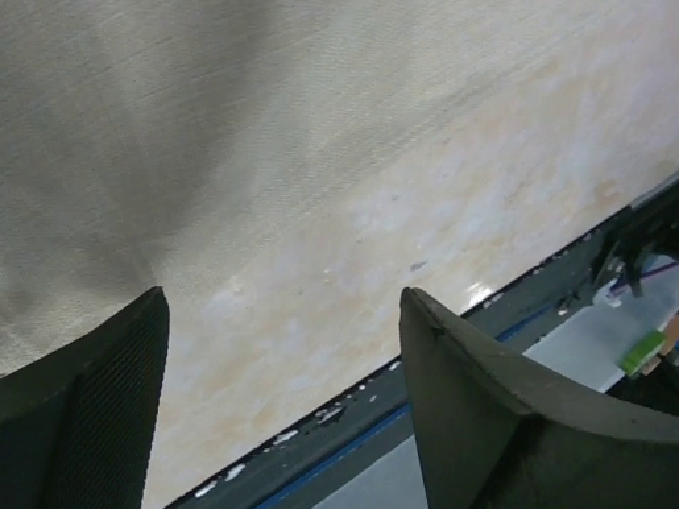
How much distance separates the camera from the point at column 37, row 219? About 13.1 cm
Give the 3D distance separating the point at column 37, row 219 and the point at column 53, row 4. About 5.2 cm
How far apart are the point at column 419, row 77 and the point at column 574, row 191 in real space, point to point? About 19.2 cm
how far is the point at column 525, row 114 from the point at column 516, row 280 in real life About 15.8 cm
